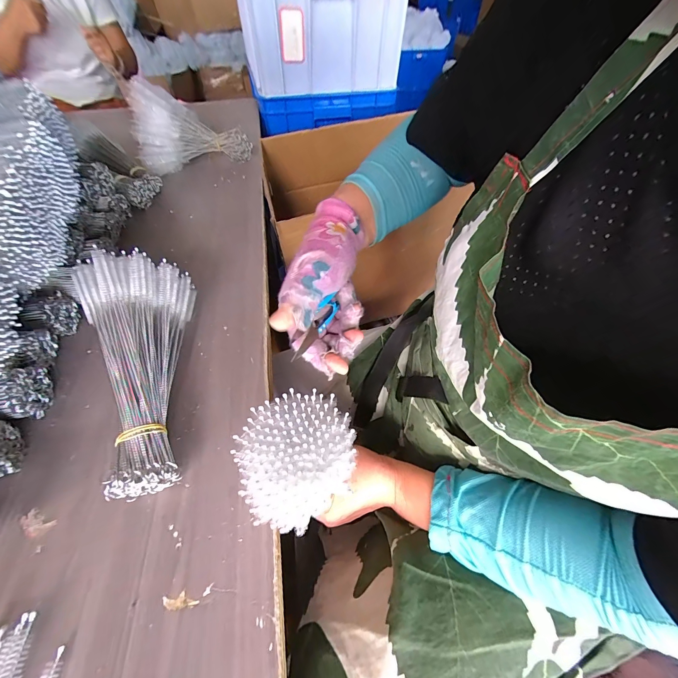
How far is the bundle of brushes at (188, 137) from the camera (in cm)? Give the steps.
Opposite edges: (120, 85), (250, 158)
True size ≈ 30.0 cm
Size in the image = √((250 - 120)² + (158 - 85)²) = 149 px
Focal length ≈ 300 px
Distance = focal length · true size / size in the image = 300 · 30.0 / 149 = 60.4 cm
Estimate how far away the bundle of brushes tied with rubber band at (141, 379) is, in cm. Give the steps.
Opposite edges: (125, 253), (161, 491)
True size ≈ 23.5 cm
Size in the image = √((161 - 125)² + (491 - 253)²) = 241 px
Distance = focal length · true size / size in the image = 300 · 23.5 / 241 = 29.3 cm
